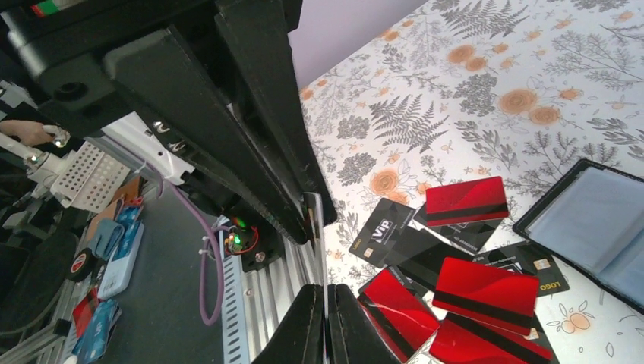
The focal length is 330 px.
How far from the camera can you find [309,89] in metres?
0.69

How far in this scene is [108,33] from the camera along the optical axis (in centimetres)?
8.2

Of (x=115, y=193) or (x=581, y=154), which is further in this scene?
(x=115, y=193)

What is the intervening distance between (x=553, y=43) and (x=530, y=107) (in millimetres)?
115

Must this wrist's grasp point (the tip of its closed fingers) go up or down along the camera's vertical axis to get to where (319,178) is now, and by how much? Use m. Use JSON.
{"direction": "up", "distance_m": 0.036}

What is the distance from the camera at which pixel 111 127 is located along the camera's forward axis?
36.2 centimetres

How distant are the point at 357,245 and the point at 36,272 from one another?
2.07 meters

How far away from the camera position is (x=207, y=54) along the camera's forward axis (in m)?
0.10

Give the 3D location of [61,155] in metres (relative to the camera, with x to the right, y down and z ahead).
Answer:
(-0.944, -0.108, 1.165)

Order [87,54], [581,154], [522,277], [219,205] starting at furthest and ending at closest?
[219,205] → [581,154] → [522,277] → [87,54]

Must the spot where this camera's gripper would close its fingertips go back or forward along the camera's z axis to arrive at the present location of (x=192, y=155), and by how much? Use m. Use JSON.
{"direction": "forward", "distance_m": 0.037}

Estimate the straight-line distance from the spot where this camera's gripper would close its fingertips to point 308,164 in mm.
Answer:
43

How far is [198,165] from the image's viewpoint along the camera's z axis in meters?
0.13

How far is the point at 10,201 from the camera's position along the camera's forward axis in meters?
2.04

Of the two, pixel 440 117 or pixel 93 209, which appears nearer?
pixel 440 117

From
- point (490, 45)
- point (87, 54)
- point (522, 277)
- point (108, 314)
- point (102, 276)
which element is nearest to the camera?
point (87, 54)

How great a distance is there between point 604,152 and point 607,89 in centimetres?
8.8

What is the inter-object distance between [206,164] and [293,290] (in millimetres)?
328

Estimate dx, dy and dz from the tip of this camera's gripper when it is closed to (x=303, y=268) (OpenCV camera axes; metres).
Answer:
(-0.029, 0.077, 0.341)

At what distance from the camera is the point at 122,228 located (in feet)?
2.29

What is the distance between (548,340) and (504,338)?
0.106 ft

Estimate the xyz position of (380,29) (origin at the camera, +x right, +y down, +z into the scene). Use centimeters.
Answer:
(12.2, -33.6, 70.0)

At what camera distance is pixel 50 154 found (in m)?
1.14

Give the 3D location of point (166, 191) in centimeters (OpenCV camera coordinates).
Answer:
(-36.3, 1.5, 75.1)

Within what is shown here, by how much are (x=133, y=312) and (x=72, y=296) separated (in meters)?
0.26

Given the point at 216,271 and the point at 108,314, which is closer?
the point at 216,271

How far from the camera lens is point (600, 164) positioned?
317 millimetres
